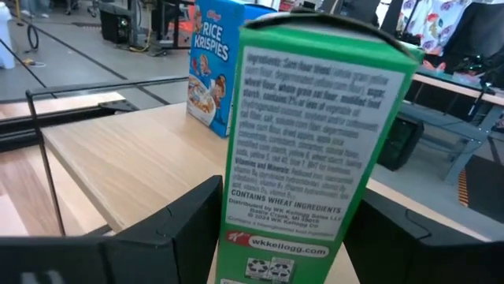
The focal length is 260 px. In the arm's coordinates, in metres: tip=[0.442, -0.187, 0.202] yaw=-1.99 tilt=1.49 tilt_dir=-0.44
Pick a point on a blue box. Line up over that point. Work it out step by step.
Blue box: at (221, 15)
Spot straight below the gripper: (258, 279)
Offset right in the picture ≈ -0.048 m
Offset up in the picture ≈ 0.155 m
Picture right, in the arm's axes = (cos(yaw), sin(yaw)) = (cos(-1.99), sin(-1.99)) = (-0.407, -0.913)
Picture up, in the arm's axes = (-sin(yaw), cos(yaw)) = (0.913, -0.407)
Move = offset right × picture right + offset up × picture up = -0.048 × (-0.407, -0.913) + 0.155 × (0.913, -0.407) = (0.161, -0.019) m
Goal = tip + move = (0.442, -0.187) + (0.161, -0.019) = (0.603, -0.206) m
Length of the move = √(0.161² + (-0.019)²) = 0.162 m
Lined up before the move (within 0.02 m)? 0.162 ≥ 0.02, so no
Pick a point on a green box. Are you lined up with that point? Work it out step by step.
Green box: at (324, 77)
Spot straight below the gripper: (258, 279)
Offset right in the picture ≈ -0.001 m
Offset up in the picture ≈ -0.025 m, after correcting for the viewing angle (in raw pixels, the point is above the landing spot)
Picture right, in the arm's axes = (cos(yaw), sin(yaw)) = (cos(-1.99), sin(-1.99)) = (-0.407, -0.913)
Picture up, in the arm's axes = (-sin(yaw), cos(yaw)) = (0.913, -0.407)
Move = offset right × picture right + offset up × picture up = -0.001 × (-0.407, -0.913) + (-0.025) × (0.913, -0.407) = (-0.022, 0.011) m
Goal = tip + move = (0.442, -0.187) + (-0.022, 0.011) = (0.420, -0.176) m
Length of the move = √((-0.022)² + 0.011²) = 0.025 m
Lined up (within 0.02 m)? 0.025 ≥ 0.02, so no
